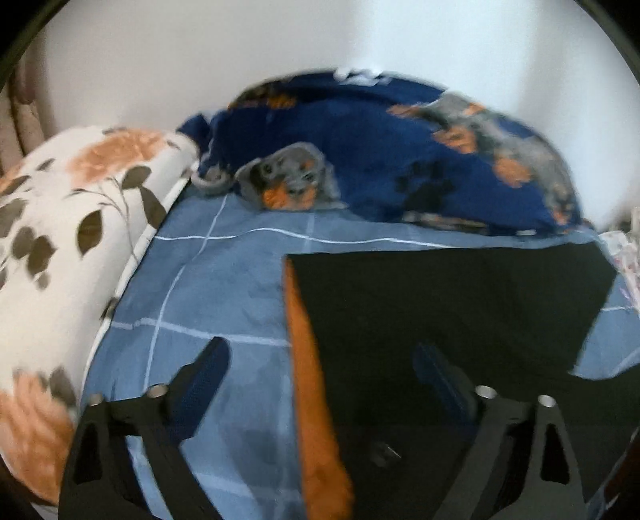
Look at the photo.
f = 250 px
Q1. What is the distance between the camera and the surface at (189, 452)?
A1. 127 mm.

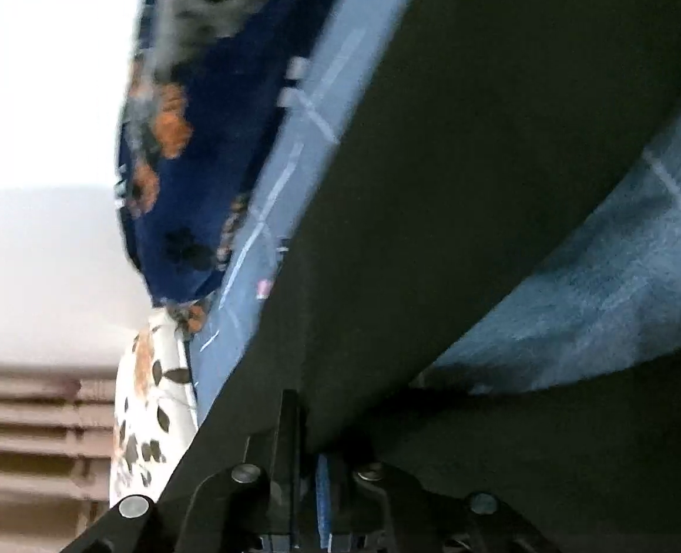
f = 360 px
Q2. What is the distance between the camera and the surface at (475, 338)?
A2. 145 mm.

